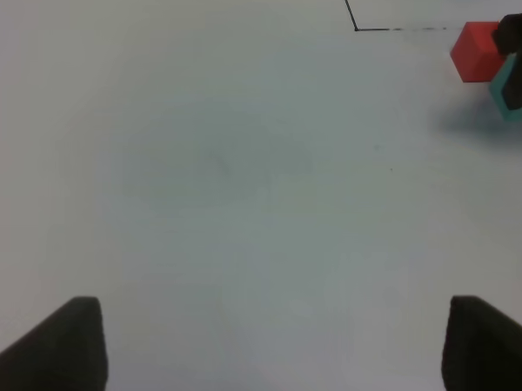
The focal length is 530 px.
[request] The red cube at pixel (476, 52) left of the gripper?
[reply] no
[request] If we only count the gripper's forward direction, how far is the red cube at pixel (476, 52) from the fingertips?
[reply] 38.6cm
